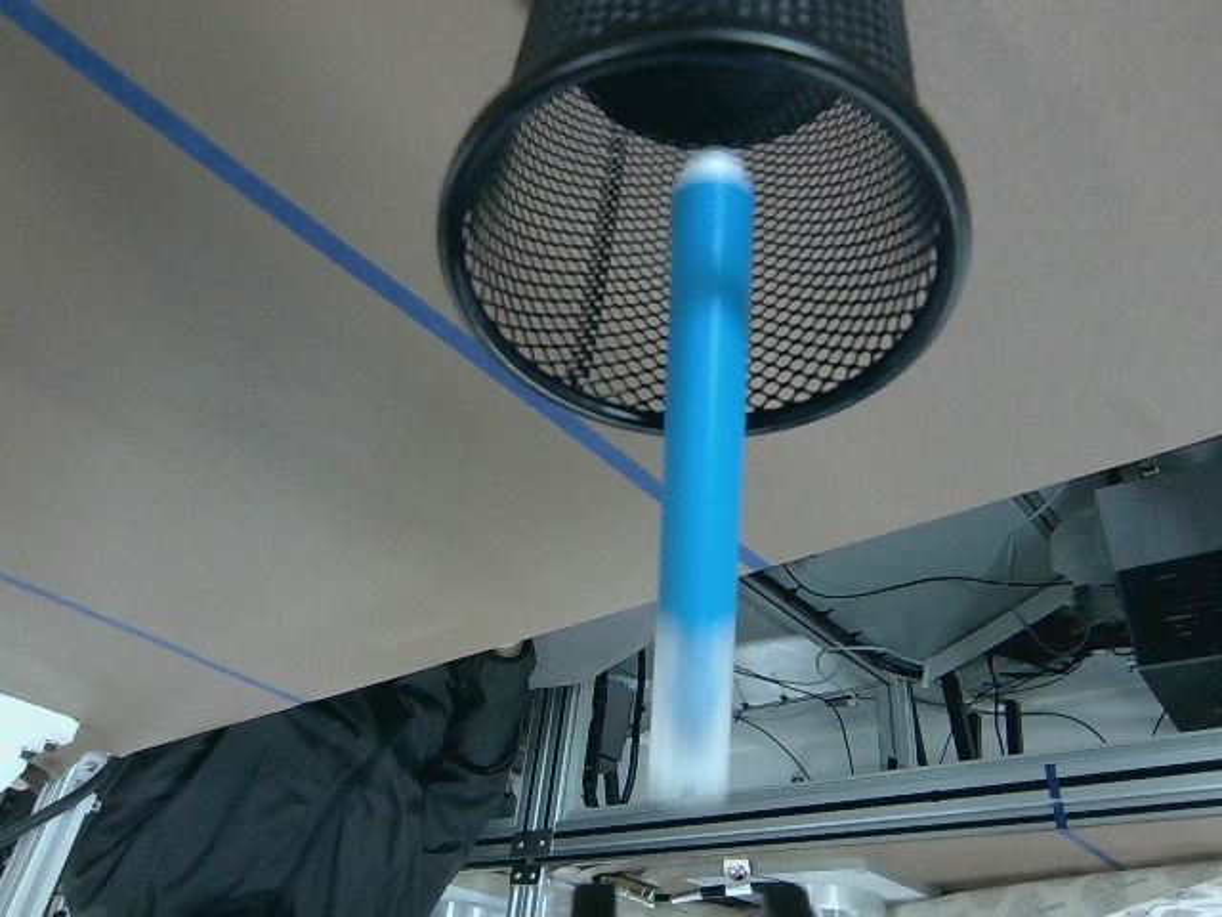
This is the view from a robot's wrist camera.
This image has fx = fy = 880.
Query: narrower than 1 inch, the blue pen at [701, 440]?
Result: yes
Query: The blue pen at [701, 440] — real length? Reply in plain English.
Result: Measured along its longest side, the blue pen at [701, 440] is about 4 inches.
Query: what is distance of the blue pen at [701, 440] to the camera
Reply in plain English.
Result: From where the picture was taken, the blue pen at [701, 440] is about 5 inches away.
